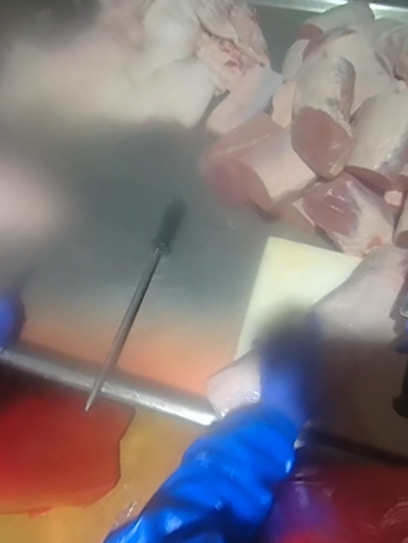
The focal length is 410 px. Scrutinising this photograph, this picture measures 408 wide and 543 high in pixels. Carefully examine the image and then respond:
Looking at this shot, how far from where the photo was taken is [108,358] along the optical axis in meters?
0.664

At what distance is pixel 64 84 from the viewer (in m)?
1.032

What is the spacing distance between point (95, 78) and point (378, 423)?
0.950 metres

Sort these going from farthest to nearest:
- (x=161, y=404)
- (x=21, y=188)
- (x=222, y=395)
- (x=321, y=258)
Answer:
1. (x=21, y=188)
2. (x=321, y=258)
3. (x=161, y=404)
4. (x=222, y=395)

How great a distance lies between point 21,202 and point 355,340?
0.702m

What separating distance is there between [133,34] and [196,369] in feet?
2.548

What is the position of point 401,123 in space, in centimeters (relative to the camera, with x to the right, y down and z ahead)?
(30.7, -22.9, 63.1)

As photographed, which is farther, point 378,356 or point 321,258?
point 321,258

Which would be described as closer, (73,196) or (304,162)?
(304,162)

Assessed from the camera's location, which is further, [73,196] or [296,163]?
[73,196]

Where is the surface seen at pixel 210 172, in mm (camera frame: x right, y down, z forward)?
(13, -193, 804)

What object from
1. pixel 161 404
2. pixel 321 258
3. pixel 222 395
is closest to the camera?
pixel 222 395

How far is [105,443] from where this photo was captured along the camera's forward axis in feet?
3.723

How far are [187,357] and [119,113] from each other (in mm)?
573

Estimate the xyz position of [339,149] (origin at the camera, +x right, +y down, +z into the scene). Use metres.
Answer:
(0.213, -0.191, 0.639)

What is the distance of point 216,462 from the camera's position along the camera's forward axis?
0.420 meters

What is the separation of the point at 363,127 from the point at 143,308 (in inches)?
18.77

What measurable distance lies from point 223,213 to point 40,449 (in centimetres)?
69.0

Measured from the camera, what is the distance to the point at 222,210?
841mm

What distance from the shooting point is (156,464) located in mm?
1352

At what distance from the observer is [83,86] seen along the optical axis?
1012 millimetres

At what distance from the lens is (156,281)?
76.2 cm

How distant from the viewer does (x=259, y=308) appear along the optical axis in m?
0.690
